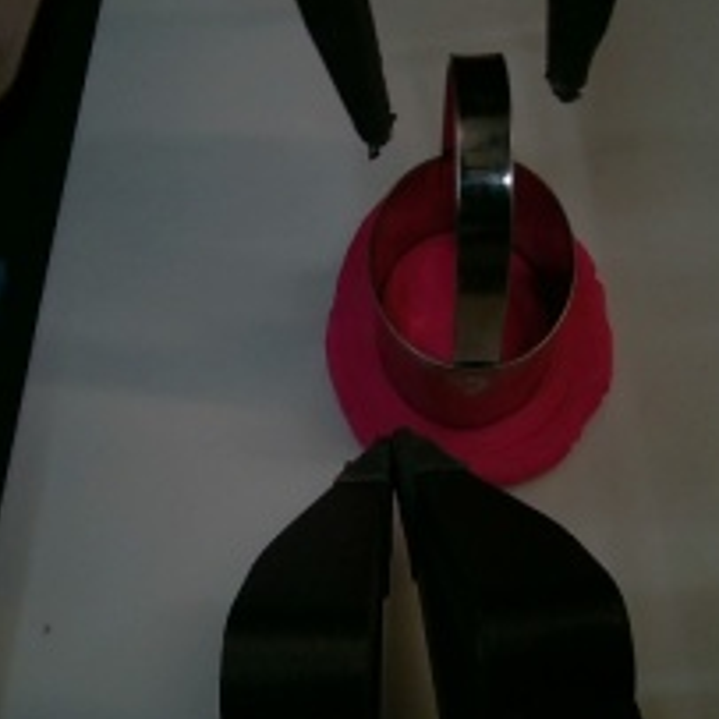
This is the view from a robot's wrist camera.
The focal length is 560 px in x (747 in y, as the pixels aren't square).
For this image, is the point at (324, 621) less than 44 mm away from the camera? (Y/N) N.
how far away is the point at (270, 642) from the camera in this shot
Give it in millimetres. Looks like 71 mm.
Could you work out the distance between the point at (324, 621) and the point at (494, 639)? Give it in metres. They're about 0.022 m apart.
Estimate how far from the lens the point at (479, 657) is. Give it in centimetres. 7.1 cm from the camera.
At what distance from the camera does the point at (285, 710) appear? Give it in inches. 2.7 in, roughly.
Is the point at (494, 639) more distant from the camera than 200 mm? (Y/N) N.
